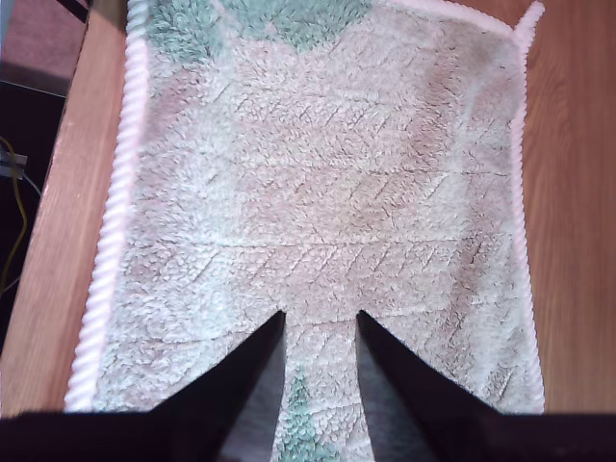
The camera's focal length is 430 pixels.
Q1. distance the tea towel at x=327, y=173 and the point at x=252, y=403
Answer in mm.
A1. 169

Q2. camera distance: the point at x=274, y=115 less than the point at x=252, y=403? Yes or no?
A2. no

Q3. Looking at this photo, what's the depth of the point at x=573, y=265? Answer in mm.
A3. 320

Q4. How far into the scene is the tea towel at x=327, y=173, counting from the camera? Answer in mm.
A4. 242

